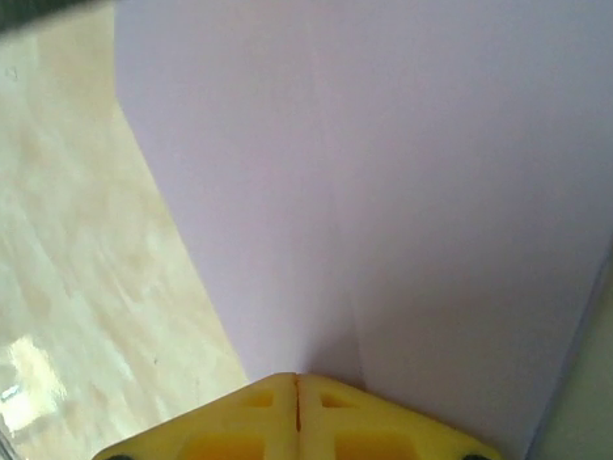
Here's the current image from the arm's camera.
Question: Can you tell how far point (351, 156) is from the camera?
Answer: 0.079 m

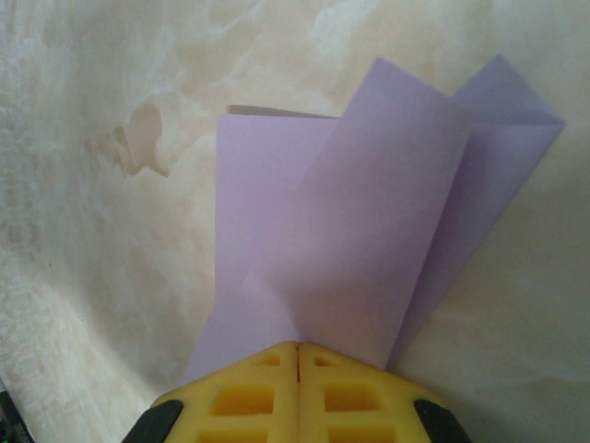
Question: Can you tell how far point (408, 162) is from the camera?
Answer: 0.068 m

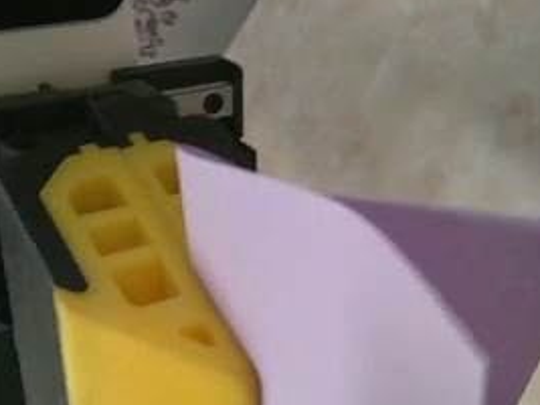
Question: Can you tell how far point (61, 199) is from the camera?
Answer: 0.155 m

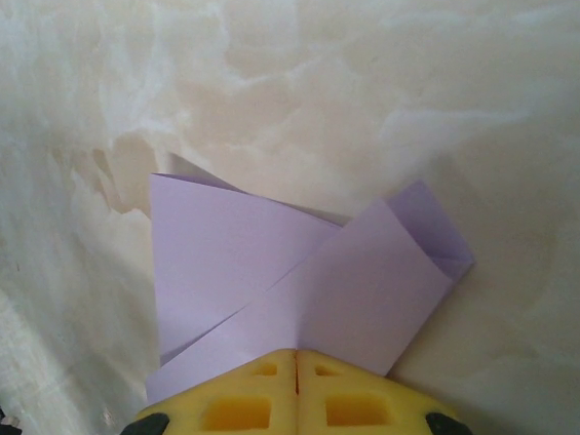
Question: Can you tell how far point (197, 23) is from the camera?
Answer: 0.091 m

